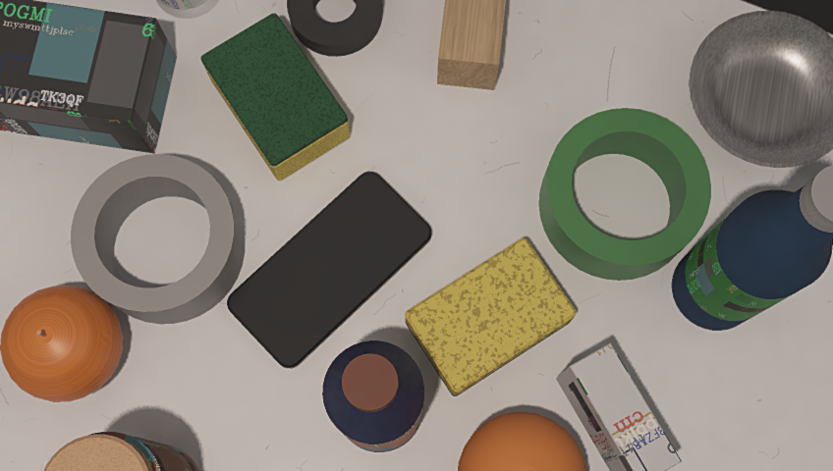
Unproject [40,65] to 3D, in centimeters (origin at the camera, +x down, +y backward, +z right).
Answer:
(-11.3, -71.6, -25.0)

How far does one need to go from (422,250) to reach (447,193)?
45 millimetres

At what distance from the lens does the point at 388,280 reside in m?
0.744

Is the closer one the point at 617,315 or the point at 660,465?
the point at 660,465

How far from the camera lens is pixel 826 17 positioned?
3.931 ft

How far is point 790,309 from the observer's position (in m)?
0.742

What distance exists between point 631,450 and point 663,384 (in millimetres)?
93

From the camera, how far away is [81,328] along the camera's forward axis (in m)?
0.674

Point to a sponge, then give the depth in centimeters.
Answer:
(489, 316), 70.8 centimeters

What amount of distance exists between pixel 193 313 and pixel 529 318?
227 millimetres

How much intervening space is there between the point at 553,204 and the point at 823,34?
0.784 ft

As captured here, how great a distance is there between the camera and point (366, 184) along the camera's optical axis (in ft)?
2.480

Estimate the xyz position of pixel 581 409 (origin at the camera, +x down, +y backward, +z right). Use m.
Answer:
(0.114, -0.701, 0.107)

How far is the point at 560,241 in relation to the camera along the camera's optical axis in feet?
2.394

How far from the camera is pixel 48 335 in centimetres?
66.8

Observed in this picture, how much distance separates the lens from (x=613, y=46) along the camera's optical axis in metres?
0.790

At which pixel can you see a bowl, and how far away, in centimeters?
[766,88], 77.8 centimeters

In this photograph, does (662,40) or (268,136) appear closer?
(268,136)

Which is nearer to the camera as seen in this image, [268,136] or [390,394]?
[390,394]
